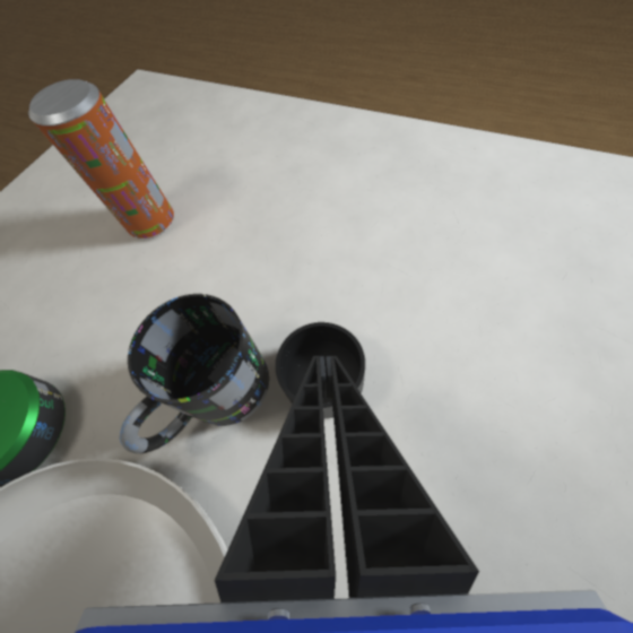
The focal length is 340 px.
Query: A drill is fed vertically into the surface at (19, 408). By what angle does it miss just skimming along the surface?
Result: Around 90°
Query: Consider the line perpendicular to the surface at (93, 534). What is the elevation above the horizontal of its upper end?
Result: Around 90°
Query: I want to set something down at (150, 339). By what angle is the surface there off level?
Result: Around 89°
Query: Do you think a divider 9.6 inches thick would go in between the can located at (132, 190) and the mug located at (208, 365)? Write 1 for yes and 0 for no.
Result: 0
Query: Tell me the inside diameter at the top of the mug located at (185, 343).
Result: Around 2.7 inches
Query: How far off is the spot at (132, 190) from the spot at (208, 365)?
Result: Around 6.9 inches
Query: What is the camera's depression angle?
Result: Around 62°
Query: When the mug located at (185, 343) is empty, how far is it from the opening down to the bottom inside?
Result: Around 2.9 inches
